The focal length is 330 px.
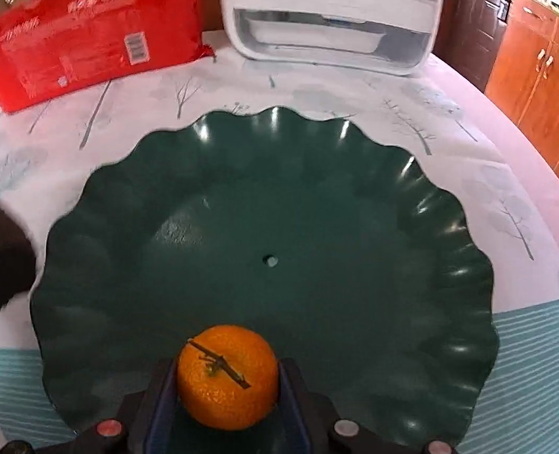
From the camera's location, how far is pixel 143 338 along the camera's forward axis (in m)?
0.132

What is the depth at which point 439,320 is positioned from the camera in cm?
13.2

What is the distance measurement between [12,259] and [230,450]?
4.35 inches

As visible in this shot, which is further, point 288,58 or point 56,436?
point 288,58

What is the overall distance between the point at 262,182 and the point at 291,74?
0.204 meters

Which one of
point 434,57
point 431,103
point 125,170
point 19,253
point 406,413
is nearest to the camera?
point 19,253

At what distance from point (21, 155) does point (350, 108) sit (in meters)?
0.323

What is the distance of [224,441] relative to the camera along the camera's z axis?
106 mm

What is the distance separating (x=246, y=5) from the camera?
289 millimetres

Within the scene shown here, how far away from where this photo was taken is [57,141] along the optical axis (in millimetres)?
250

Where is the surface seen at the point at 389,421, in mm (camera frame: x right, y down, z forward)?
(48, 75, 108)

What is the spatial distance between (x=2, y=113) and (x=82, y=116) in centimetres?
19.4

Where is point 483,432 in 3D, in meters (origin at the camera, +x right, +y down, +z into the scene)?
(0.115, 0.098, 0.119)

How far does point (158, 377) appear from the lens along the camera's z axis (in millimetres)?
92

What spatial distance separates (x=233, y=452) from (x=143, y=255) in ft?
0.362

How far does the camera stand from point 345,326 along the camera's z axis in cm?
14.3

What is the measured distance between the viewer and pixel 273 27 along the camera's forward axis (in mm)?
328

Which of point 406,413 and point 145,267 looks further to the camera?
point 145,267

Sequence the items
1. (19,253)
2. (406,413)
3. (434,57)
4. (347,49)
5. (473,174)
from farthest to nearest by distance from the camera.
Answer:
(434,57) → (347,49) → (473,174) → (406,413) → (19,253)

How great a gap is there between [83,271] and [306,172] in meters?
0.142

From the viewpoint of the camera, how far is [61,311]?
0.124 meters

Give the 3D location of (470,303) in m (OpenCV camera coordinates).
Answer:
(0.096, 0.032, 0.136)
